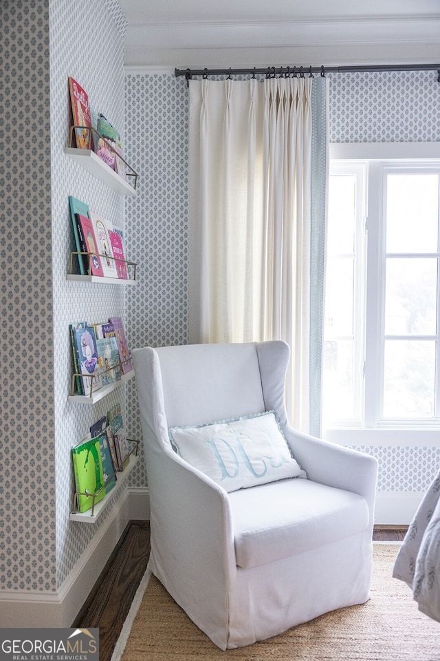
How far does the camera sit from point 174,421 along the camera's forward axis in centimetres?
222

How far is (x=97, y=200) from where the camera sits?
91.2 inches

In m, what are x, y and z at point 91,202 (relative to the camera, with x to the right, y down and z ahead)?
(-0.57, -0.57, 2.22)

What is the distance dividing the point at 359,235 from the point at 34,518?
2.19 m

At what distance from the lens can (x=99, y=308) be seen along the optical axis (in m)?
2.34

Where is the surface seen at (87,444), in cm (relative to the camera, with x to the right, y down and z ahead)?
(-55, 47, 206)

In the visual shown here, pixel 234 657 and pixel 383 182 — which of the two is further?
pixel 383 182

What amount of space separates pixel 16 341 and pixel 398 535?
2.21m

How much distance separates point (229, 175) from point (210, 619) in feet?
6.79

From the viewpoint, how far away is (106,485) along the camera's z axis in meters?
2.19

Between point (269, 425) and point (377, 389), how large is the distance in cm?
88

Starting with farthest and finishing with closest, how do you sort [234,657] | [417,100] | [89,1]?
[417,100], [89,1], [234,657]

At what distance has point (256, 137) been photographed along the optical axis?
268cm

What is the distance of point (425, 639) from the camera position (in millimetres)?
1859

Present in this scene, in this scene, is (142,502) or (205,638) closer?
(205,638)

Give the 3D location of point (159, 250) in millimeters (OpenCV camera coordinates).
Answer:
(-339, -448, 2812)

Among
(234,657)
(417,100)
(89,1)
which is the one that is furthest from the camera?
(417,100)

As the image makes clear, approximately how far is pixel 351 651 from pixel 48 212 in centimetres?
188

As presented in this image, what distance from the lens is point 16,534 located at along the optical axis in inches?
70.7

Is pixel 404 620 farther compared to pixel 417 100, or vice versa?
pixel 417 100

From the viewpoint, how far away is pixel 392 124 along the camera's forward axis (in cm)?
272

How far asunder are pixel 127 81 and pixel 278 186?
103 cm

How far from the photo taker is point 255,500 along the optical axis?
1.97 m
